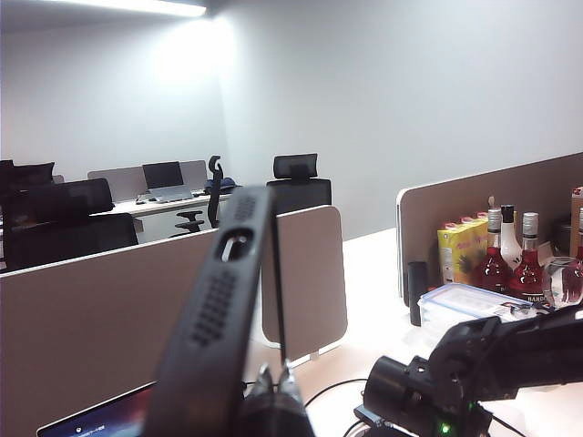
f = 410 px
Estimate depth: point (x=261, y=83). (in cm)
approx. 417.9 cm
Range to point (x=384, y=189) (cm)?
approx. 307.0 cm
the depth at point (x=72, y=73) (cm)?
approx. 422.7 cm
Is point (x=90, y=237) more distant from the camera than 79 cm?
yep
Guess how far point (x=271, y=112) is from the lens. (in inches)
approx. 162.8 in
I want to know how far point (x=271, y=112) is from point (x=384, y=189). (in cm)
approx. 164.4 cm
